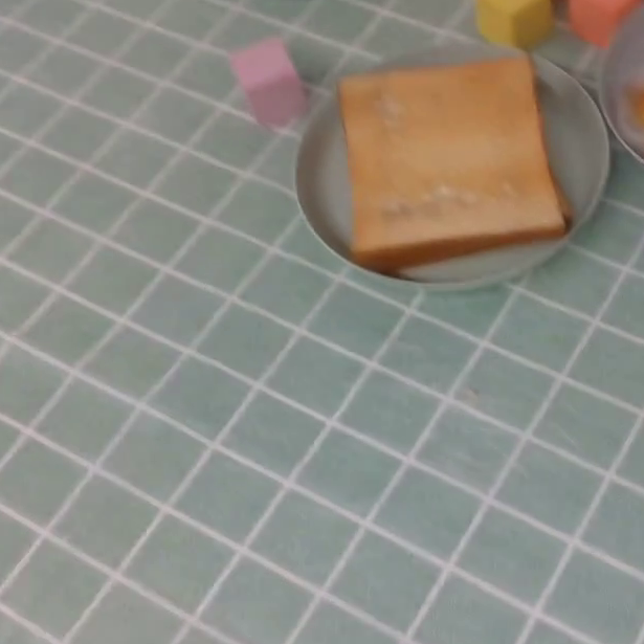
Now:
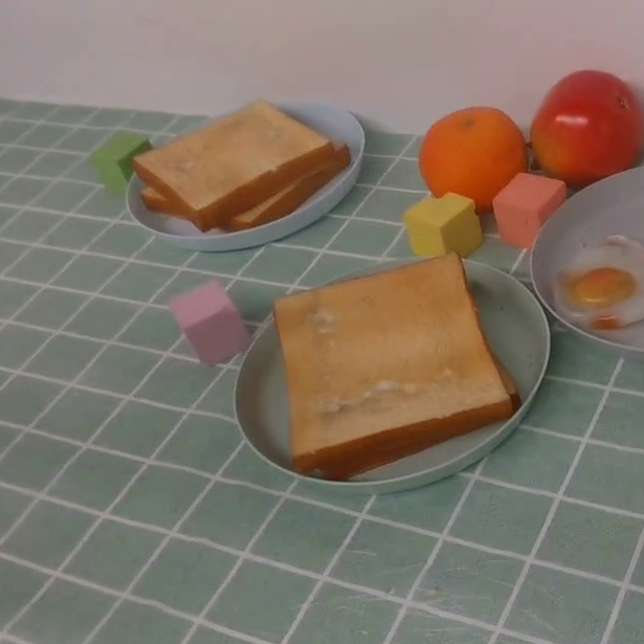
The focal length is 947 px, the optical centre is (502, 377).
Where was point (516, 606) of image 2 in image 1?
[545, 418]
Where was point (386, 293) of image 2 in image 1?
[454, 90]
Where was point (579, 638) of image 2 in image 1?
[597, 453]
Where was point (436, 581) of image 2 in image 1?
[474, 383]
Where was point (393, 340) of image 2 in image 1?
[457, 143]
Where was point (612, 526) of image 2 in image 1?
[639, 356]
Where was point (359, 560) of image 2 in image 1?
[406, 352]
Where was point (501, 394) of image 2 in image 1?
[556, 217]
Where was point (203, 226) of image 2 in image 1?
out of view
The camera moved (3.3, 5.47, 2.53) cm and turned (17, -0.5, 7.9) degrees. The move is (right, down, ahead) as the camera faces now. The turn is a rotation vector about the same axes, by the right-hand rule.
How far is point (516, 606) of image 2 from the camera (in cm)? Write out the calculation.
Match in image 1: (545, 418)
Lens distortion: small
Corrected for the turn = (545, 418) rotated by (-17, 0.5, -7.9) degrees = (582, 704)
Parallax in y = 704 - 606 = 98 px
Pixels from centre = 704 - 377 = 327 px
Depth = (focal length * move down - pixels from centre * move ahead) / parallax = (947 * 5.47 - 327 * 2.53) / 98 = (5180.09 - 827.31) / 98 = 4352.78 / 98 = 44.4 cm
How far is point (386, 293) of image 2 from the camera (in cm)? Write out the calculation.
Match in image 1: (454, 90)
Lens distortion: small
Corrected for the turn = (454, 90) rotated by (-17, 0.5, -7.9) degrees = (446, 387)
Parallax in y = 387 - 293 = 94 px
Pixels from centre = 387 - 377 = 10 px
Depth = (focal length * move down - pixels from centre * move ahead) / parallax = (947 * 5.47 - 10 * 2.53) / 94 = (5180.09 - 25.3) / 94 = 5154.79 / 94 = 54.8 cm
